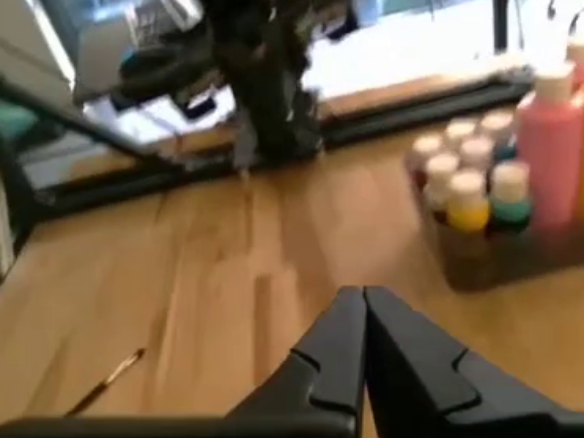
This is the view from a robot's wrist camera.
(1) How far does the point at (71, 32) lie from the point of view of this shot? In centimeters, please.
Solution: The z-distance from the camera to the point at (71, 32) is 345.3 cm.
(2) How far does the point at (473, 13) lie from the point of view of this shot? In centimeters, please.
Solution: The z-distance from the camera to the point at (473, 13) is 317.8 cm.
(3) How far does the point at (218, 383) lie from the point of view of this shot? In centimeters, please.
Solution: The z-distance from the camera to the point at (218, 383) is 43.5 cm.
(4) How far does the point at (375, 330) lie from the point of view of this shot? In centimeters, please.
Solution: The z-distance from the camera to the point at (375, 330) is 8.5 cm.
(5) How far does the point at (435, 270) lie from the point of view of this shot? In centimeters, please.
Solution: The z-distance from the camera to the point at (435, 270) is 47.4 cm.
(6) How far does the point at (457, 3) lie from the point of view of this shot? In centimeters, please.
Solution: The z-distance from the camera to the point at (457, 3) is 318.0 cm.
